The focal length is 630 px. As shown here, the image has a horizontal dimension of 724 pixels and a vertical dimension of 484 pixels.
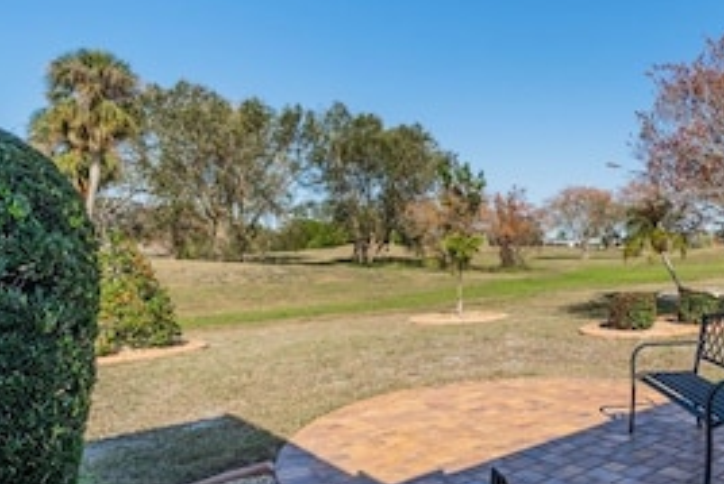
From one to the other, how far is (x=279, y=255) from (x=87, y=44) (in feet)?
40.1

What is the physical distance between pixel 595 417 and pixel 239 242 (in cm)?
2725

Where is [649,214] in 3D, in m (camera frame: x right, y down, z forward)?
(5.24, -0.51, 10.38)

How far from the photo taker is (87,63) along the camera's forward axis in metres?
23.3

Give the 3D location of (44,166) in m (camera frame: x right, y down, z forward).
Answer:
(-1.24, -0.32, 3.20)

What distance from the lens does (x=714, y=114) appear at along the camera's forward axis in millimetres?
7816

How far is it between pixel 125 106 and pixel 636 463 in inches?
907

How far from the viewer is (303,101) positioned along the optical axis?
31.2 metres

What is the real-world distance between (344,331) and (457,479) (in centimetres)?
813

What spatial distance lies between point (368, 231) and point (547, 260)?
10.6 meters

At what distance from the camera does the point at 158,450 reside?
222 inches

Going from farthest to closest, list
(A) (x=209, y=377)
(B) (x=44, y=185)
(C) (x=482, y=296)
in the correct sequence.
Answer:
(C) (x=482, y=296) > (A) (x=209, y=377) > (B) (x=44, y=185)

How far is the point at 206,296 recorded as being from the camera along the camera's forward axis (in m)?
20.6

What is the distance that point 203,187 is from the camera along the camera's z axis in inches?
1221

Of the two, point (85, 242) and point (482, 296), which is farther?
point (482, 296)

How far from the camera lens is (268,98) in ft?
100

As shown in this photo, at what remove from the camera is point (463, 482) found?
3874 millimetres

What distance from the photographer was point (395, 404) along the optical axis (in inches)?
237

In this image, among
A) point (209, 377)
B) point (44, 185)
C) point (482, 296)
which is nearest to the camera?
point (44, 185)

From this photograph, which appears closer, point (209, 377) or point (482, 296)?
point (209, 377)

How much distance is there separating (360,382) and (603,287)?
14024 mm

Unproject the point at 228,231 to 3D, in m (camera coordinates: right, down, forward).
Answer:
(-5.20, -0.51, 31.19)
